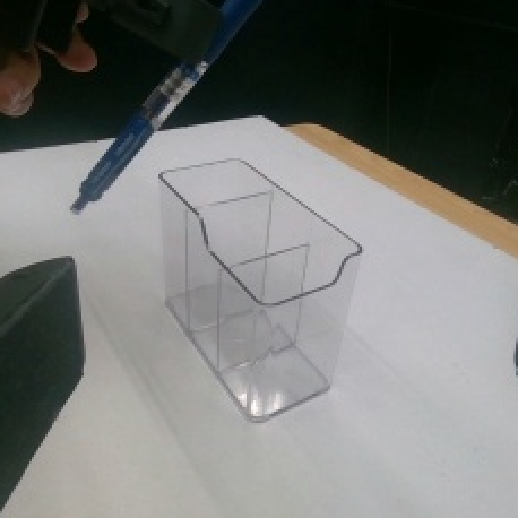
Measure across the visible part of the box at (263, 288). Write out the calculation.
True span: about 14.9 cm
Opposite edges: (258, 173), (270, 417)
Apparent span = sqrt((270 - 258)^2 + (417 - 173)^2) = 244 px
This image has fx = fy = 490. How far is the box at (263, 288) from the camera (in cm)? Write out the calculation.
Distance from the camera = focal length * true span / apparent span = 490 * 14.9 / 244 = 29.9 cm
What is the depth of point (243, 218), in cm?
30.6
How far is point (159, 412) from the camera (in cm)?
27.9
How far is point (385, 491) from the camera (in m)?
0.246
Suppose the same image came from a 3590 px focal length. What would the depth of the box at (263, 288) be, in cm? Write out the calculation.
Distance from the camera = focal length * true span / apparent span = 3590 * 14.9 / 244 = 219.2 cm
